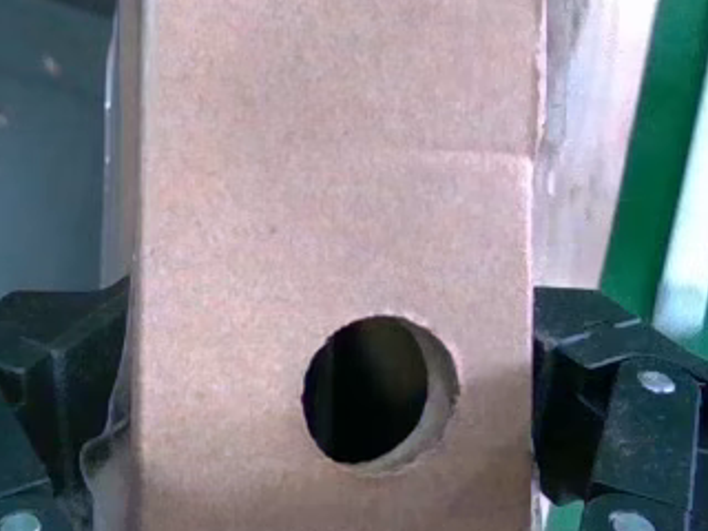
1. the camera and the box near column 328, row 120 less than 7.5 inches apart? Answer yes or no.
Yes
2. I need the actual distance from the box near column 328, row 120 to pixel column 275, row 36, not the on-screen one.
Around 0.5 inches
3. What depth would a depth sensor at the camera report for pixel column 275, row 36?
Around 4.6 inches
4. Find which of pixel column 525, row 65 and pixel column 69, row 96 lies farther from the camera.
Pixel column 69, row 96
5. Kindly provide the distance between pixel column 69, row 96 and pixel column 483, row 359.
Around 15.2 inches
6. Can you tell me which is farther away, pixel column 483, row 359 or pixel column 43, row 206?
Pixel column 43, row 206
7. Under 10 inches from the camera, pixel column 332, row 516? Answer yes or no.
Yes
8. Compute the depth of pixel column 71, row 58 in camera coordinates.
Around 18.1 inches
